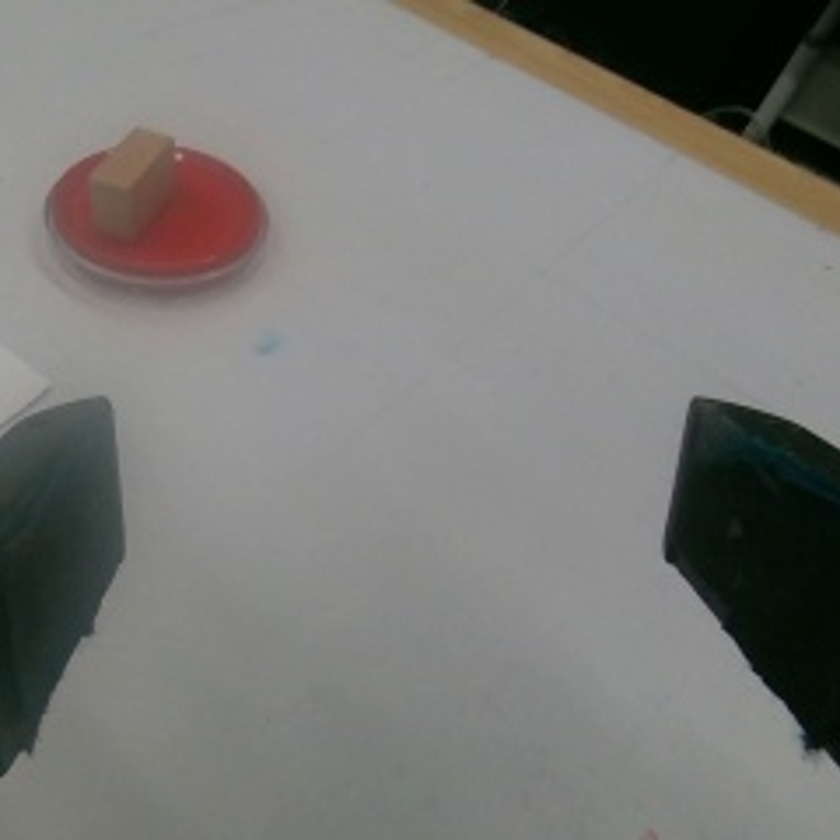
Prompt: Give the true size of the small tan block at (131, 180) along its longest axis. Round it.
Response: 0.04 m

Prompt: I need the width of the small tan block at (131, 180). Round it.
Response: 0.03 m

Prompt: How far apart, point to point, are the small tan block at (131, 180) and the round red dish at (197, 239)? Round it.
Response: 0.03 m

